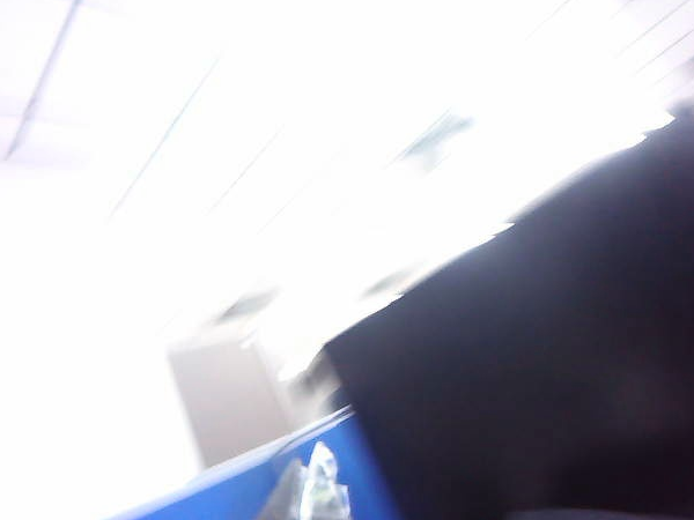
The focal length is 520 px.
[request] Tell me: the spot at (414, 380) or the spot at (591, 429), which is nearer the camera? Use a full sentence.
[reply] When the spot at (414, 380) and the spot at (591, 429) are compared by distance to the camera, the closer is the spot at (591, 429).
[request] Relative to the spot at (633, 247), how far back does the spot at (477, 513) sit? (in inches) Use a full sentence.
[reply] From the camera, the spot at (477, 513) is more distant than the spot at (633, 247) by 6.6 in.
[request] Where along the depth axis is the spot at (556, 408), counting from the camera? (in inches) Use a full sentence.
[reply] In this image, the depth of the spot at (556, 408) is roughly 23.7 in.
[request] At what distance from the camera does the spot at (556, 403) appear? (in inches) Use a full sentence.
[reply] The distance between the lens and the spot at (556, 403) is 23.6 in.
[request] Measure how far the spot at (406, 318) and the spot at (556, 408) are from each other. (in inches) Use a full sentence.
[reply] The straight-line distance between the spot at (406, 318) and the spot at (556, 408) is 8.6 in.
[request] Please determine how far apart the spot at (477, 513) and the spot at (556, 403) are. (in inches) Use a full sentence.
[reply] A string stretched from the spot at (477, 513) to the spot at (556, 403) would measure 8.2 in.
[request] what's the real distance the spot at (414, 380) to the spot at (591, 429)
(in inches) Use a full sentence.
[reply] The actual distance between the spot at (414, 380) and the spot at (591, 429) is close to 9.1 in.
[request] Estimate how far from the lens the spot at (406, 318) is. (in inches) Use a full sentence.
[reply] The estimated depth of the spot at (406, 318) from the camera is 28.4 in.
